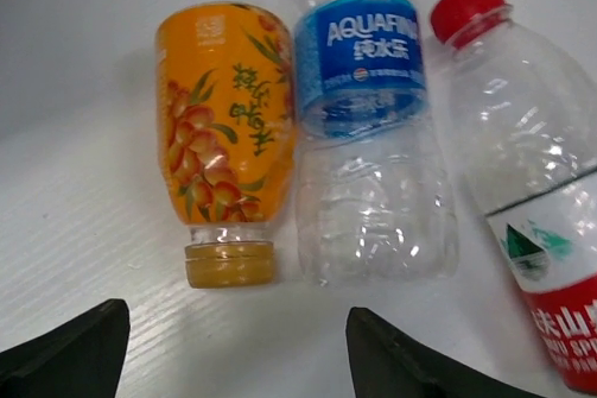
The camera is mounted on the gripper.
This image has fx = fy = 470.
Suppose the frame were flipped horizontally; would the blue-labelled bottle @ (374, 197) then be leftward of the orange bottle @ (223, 52)?
yes
To grab the blue-labelled bottle @ (374, 197), should the operator jog the gripper to the right or left, as seen in the camera image?
right
Reading the photo row by row from the top, which of the blue-labelled bottle @ (374, 197) or the orange bottle @ (223, 52) would you reach first?
the orange bottle
